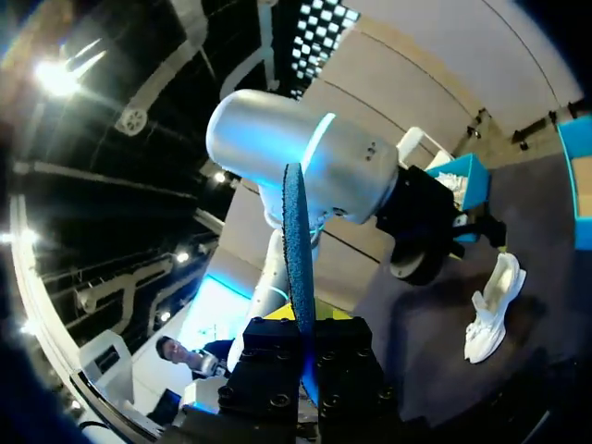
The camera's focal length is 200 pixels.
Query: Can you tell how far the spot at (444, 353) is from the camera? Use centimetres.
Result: 38.7 cm.
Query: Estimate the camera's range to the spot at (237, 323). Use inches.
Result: 72.7 in.
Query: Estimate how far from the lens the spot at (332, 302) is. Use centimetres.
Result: 217.4 cm.
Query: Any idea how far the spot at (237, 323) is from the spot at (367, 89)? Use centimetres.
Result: 289.5 cm.
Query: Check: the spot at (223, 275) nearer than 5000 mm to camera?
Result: Yes.
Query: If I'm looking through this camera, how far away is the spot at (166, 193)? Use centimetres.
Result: 422.6 cm.
